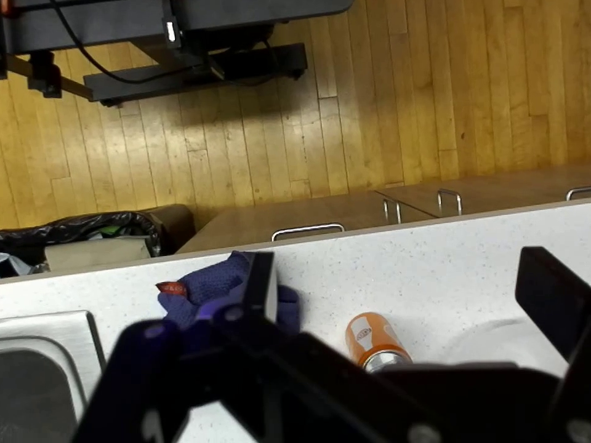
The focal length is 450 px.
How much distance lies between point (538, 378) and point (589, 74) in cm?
158.0

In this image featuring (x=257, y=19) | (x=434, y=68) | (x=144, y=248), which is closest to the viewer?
(x=257, y=19)

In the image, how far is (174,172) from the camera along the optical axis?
1.35m

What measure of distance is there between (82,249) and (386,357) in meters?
0.69

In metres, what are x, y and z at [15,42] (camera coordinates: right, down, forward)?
(-0.310, -0.199, 0.512)

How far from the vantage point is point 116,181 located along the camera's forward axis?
4.428 feet

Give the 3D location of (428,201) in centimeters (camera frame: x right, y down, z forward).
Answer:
(30.2, -4.5, 101.8)

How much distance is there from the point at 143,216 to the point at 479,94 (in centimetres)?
102.6

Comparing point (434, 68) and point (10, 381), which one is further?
point (434, 68)

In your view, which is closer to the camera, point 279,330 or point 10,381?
point 279,330

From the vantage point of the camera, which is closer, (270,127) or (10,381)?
(10,381)

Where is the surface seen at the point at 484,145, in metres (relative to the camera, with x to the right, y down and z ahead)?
(0.577, -0.233, 1.362)

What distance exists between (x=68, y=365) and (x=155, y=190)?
888 millimetres

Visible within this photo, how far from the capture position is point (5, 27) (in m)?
0.51

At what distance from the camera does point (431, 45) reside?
1.32 m

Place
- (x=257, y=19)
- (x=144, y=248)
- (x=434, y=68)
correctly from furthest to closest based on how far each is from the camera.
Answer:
(x=434, y=68) > (x=144, y=248) > (x=257, y=19)

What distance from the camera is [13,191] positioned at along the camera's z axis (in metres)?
1.35

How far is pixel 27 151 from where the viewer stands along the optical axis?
134.4 cm

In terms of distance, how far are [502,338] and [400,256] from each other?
158 mm

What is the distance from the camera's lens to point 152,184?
4.431 ft

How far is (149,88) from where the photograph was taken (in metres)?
1.23

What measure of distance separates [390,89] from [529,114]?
435 mm

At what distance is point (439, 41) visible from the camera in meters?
1.31
